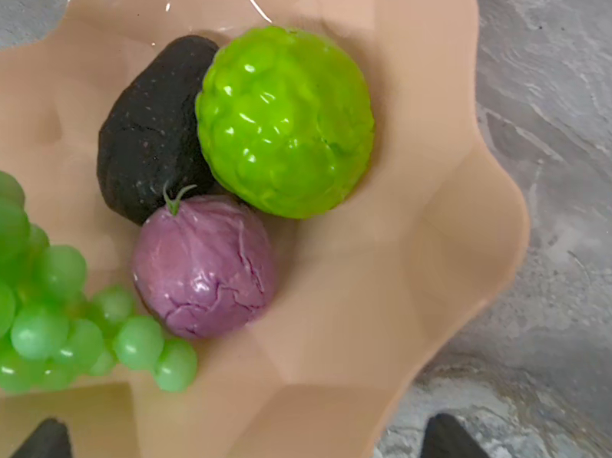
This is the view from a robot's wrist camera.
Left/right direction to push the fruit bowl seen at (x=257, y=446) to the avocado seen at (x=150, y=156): left.
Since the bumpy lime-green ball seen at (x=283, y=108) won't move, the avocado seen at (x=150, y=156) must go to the right in the image to meet it.
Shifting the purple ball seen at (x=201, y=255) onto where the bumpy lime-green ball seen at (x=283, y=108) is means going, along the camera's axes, 1 inch right, 2 inches up and 0 inches back.
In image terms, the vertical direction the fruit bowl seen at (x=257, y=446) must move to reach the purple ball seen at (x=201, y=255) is up.
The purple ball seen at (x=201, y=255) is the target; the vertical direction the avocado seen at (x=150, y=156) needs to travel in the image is down.
